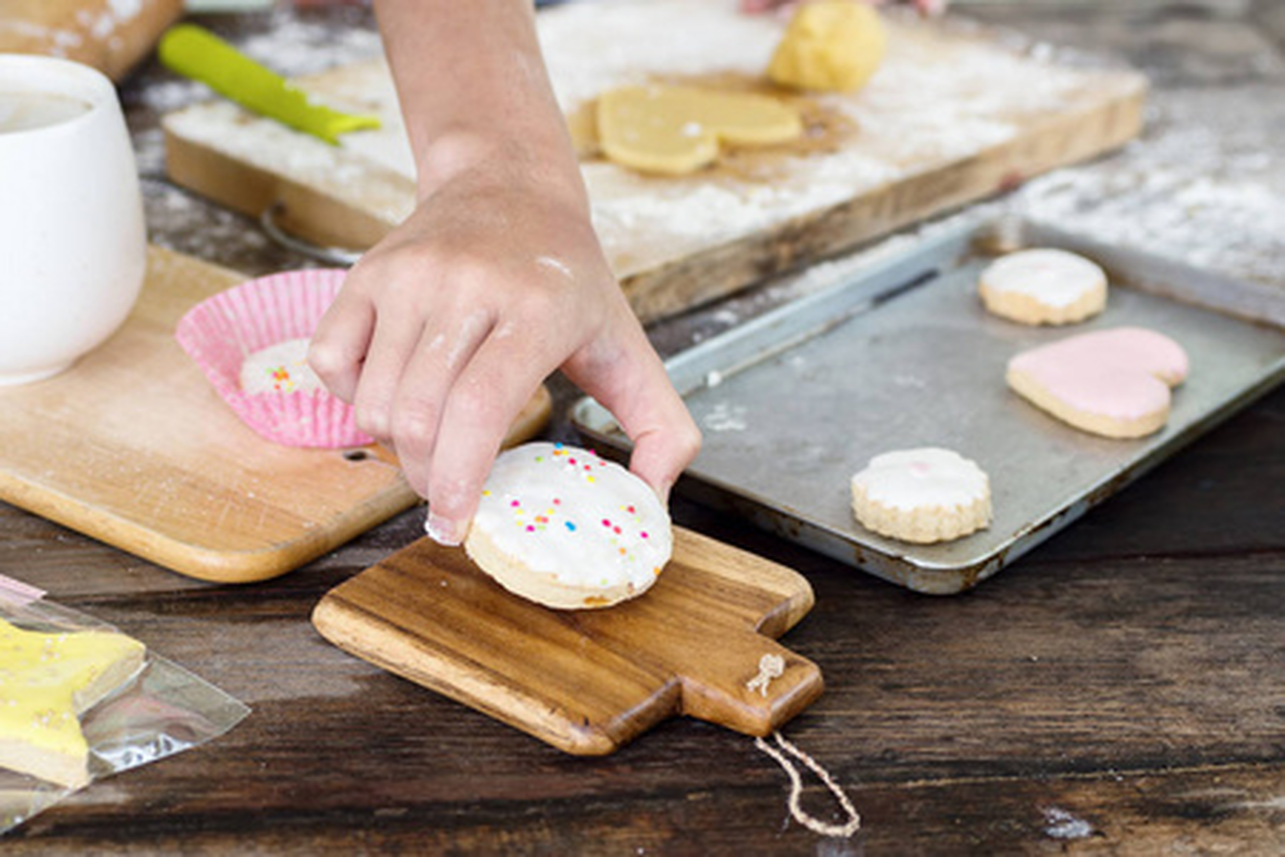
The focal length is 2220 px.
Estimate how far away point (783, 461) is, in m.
0.797
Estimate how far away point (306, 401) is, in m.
0.763
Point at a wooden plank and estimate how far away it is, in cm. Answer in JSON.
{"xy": [583, 649], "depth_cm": 66.5}
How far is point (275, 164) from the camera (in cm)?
100.5
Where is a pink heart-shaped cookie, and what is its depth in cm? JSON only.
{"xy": [1103, 381], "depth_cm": 82.9}
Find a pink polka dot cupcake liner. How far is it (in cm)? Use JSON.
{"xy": [258, 332], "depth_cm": 84.5}
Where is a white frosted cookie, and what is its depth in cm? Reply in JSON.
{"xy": [569, 527], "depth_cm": 68.5}
